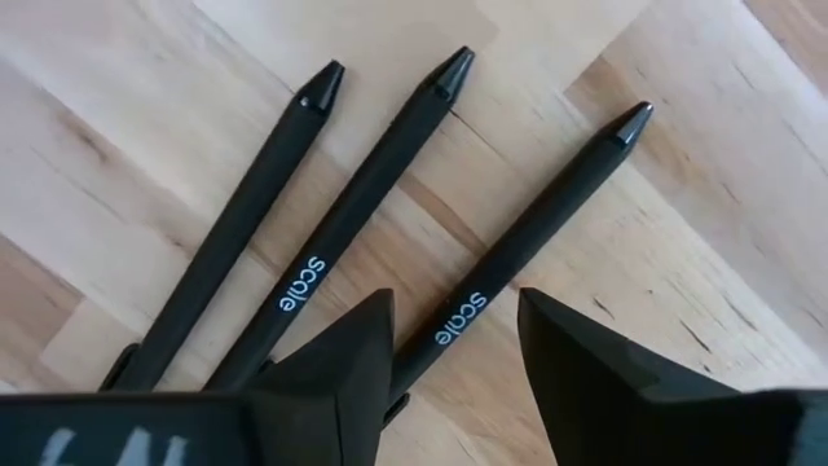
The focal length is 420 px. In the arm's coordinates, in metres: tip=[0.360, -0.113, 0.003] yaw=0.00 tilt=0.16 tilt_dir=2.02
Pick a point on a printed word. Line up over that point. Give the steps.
Printed word: at (461, 319)
Spot straight below the gripper: (460, 292)
Error right in the picture: about 0.000 m
Error up in the picture: about -0.008 m
Picture right, in the arm's axes = (cos(yaw), sin(yaw)) = (cos(0.00), sin(0.00)) = (1.000, 0.000)
Picture up, in the arm's axes = (-sin(yaw), cos(yaw)) = (0.000, 1.000)
Move = error right * picture right + error up * picture up = 0.000 * (1.000, 0.000) + (-0.008) * (0.000, 1.000) = (0.000, -0.008) m
New position = tip + move = (0.360, -0.113) + (0.000, -0.008) = (0.360, -0.121) m
Distance to move = sqrt(0.000^2 + (-0.008)^2) = 0.008 m
Already lined up (within 0.02 m)? 0.008 < 0.02, so yes
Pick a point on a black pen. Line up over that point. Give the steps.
Black pen: at (136, 373)
Spot straight below the gripper: (460, 292)
Error right in the picture: about -0.099 m
Error up in the picture: about -0.028 m
Picture right, in the arm's axes = (cos(yaw), sin(yaw)) = (cos(0.00), sin(0.00)) = (1.000, 0.000)
Picture up, in the arm's axes = (-sin(yaw), cos(yaw)) = (0.000, 1.000)
Move = error right * picture right + error up * picture up = -0.099 * (1.000, 0.000) + (-0.028) * (0.000, 1.000) = (-0.099, -0.028) m
New position = tip + move = (0.360, -0.113) + (-0.099, -0.028) = (0.261, -0.141) m
Distance to move = sqrt((-0.099)^2 + (-0.028)^2) = 0.103 m
Already lined up (within 0.02 m)? 0.103 >= 0.02, so no
